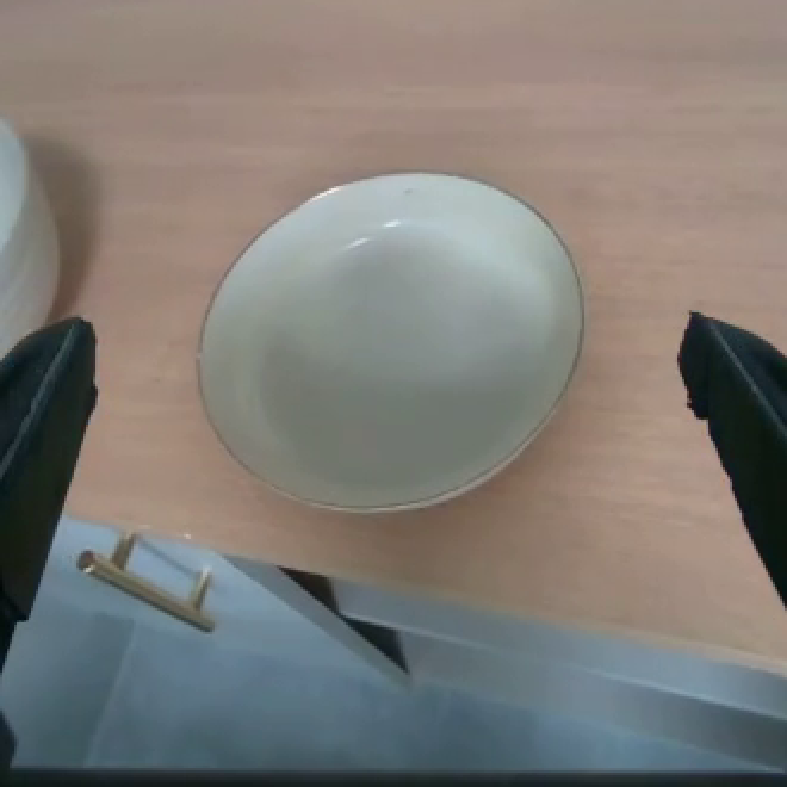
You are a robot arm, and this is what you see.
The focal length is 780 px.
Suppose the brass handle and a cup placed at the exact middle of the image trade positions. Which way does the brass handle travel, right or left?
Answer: Right.
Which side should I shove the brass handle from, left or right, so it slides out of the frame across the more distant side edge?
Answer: Left.
